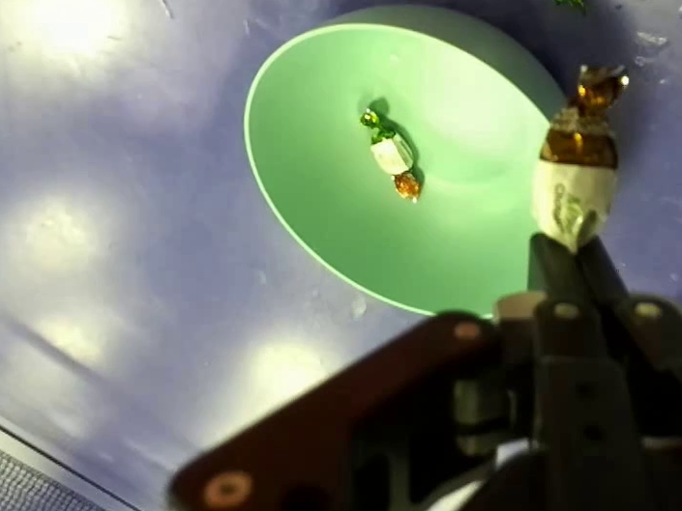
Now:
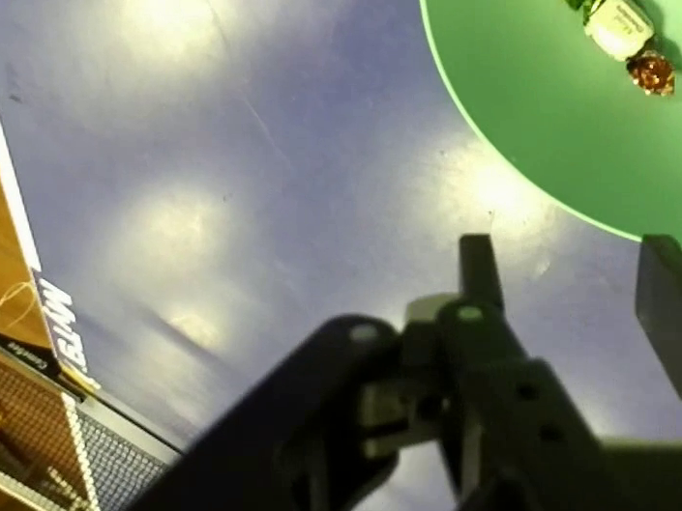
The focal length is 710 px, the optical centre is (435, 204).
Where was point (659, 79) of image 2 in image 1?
[411, 190]
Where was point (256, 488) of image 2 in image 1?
on the gripper
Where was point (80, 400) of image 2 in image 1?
out of view
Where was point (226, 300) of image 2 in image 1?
[109, 327]
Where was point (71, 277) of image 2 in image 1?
out of view
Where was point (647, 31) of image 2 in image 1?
[409, 162]
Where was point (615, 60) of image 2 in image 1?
[387, 175]
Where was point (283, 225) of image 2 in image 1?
[159, 269]
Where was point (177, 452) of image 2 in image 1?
[55, 463]
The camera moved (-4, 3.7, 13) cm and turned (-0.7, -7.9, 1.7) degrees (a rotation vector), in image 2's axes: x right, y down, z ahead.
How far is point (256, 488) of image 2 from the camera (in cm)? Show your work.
In image 1: it moves with the camera, so can't triangulate
Depth by eye ~ 8.5 cm
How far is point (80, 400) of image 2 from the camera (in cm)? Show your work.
In image 1: out of view, so can't triangulate
Depth by eye ~ 93.0 cm
